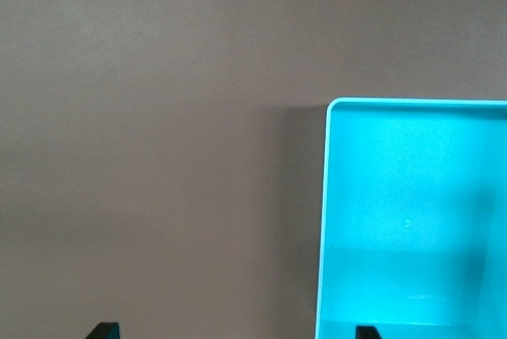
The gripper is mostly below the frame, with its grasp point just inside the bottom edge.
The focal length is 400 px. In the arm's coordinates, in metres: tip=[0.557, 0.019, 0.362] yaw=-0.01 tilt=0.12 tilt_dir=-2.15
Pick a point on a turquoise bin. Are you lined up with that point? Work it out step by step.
Turquoise bin: at (441, 194)
Spot straight below the gripper: (273, 173)
Gap right in the image ≈ 0.214 m
Gap up in the image ≈ -0.025 m
Image right, in the arm's axes = (cos(yaw), sin(yaw)) = (cos(-0.01), sin(-0.01)) = (1.000, -0.010)
Image up, in the arm's axes = (-sin(yaw), cos(yaw)) = (0.010, 1.000)
Move = gap right × image right + gap up × image up = 0.214 × (1.000, -0.010) + (-0.025) × (0.010, 1.000) = (0.214, -0.027) m
Goal = tip + move = (0.557, 0.019) + (0.214, -0.027) = (0.771, -0.008) m
Distance to move = √(0.214² + (-0.027)²) = 0.216 m
Lined up (within 0.02 m)? 0.216 ≥ 0.02, so no
